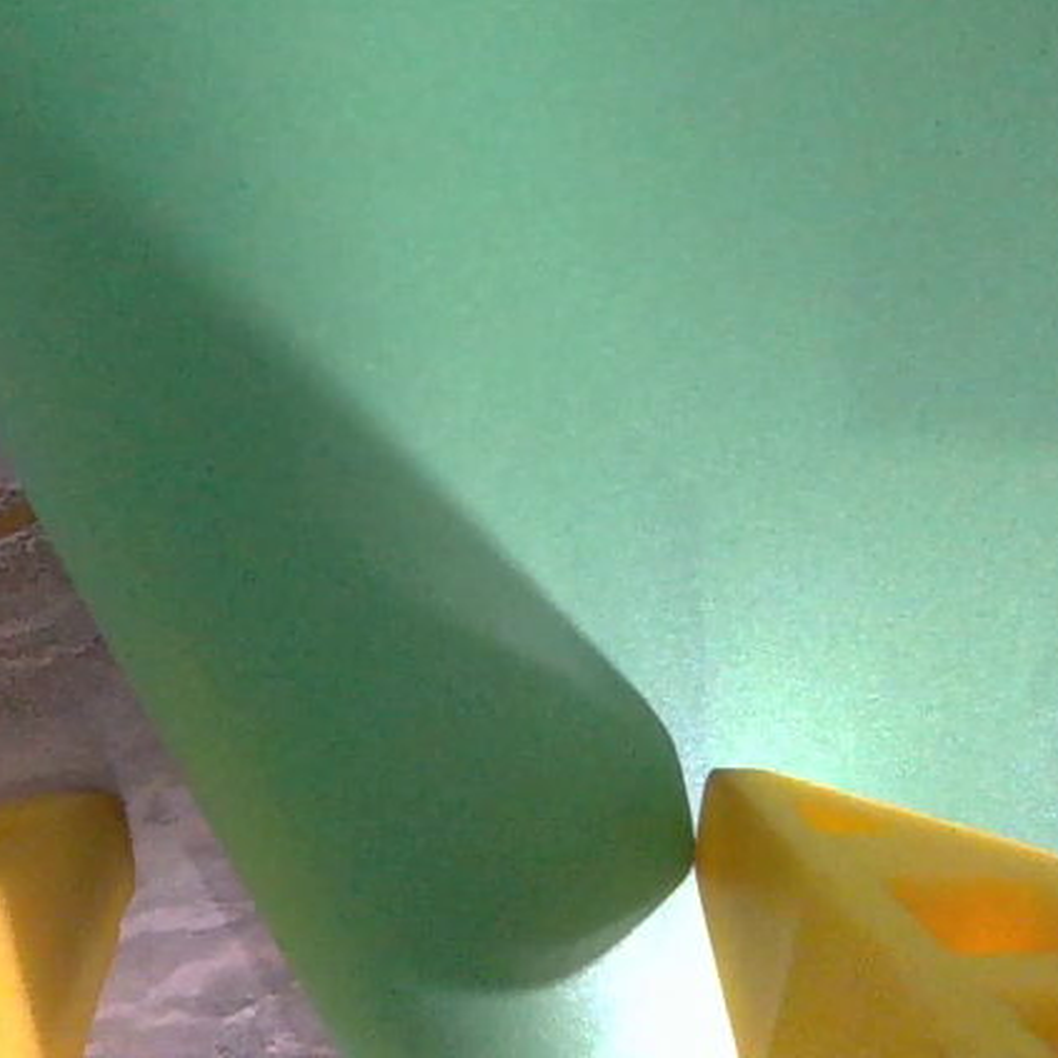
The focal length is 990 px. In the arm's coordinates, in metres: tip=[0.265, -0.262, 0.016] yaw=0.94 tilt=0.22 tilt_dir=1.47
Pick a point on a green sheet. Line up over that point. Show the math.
Green sheet: at (511, 293)
Where the gripper would land: (401, 828)
Error right in the picture ≈ 0.010 m
Error up in the picture ≈ 0.051 m
Picture right, in the arm's axes = (cos(yaw), sin(yaw)) = (cos(0.94), sin(0.94)) = (0.590, 0.808)
Picture up, in the arm's axes = (-sin(yaw), cos(yaw)) = (-0.808, 0.590)
Move = error right * picture right + error up * picture up = 0.010 * (0.590, 0.808) + 0.051 * (-0.808, 0.590) = (-0.035, 0.038) m
Target = tip + move = (0.265, -0.262) + (-0.035, 0.038) = (0.230, -0.224) m
Length of the move = sqrt((-0.035)^2 + 0.038^2) = 0.052 m
Lined up to begin with (within 0.02 m)? 0.052 >= 0.02, so no
